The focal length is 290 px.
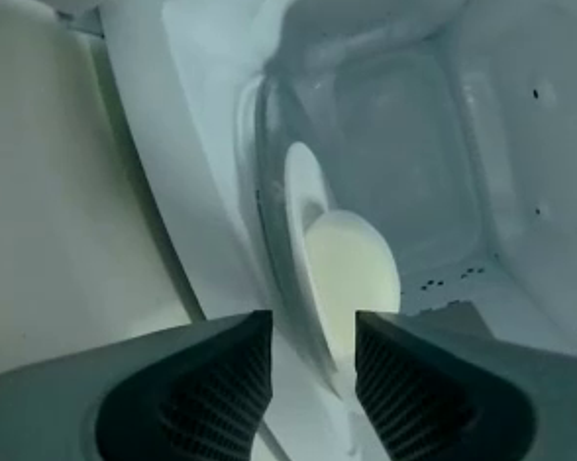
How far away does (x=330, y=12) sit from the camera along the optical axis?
18.3cm

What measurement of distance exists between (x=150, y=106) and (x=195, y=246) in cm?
5.5

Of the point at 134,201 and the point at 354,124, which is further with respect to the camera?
the point at 354,124

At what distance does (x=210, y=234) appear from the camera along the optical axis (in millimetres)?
113

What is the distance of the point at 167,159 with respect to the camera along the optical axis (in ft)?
0.343

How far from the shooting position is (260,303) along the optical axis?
0.121 m

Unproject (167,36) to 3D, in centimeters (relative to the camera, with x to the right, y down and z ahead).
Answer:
(-4.5, -6.7, 8.8)

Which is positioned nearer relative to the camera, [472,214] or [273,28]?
[273,28]

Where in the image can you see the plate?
[297, 238]

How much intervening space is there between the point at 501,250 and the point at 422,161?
0.141 metres

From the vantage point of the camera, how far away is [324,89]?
0.318 meters

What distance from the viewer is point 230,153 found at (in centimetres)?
11.7

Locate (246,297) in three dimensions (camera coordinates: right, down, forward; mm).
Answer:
(-17, 27, 120)

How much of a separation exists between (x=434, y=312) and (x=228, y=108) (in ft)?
0.954

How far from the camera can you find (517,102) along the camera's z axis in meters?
0.189

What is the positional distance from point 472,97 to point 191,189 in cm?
29.5

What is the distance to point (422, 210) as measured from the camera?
0.342 metres

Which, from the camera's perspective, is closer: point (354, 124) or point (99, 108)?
point (99, 108)
